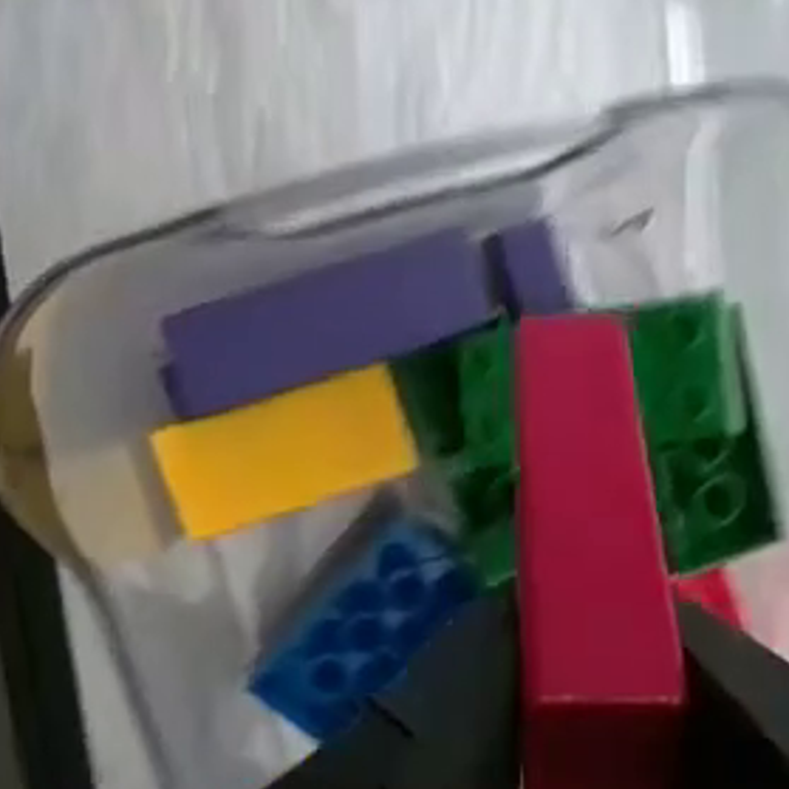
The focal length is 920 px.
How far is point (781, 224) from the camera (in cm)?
28.2
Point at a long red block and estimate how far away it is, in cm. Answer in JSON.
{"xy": [595, 595], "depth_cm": 8.9}
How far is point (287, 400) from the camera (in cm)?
22.9
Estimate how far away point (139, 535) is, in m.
0.27
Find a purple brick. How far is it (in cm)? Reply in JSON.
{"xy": [363, 309], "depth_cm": 22.5}
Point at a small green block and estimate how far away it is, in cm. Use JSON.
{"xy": [682, 332], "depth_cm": 21.1}
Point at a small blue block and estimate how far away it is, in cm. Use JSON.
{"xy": [394, 592], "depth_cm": 25.8}
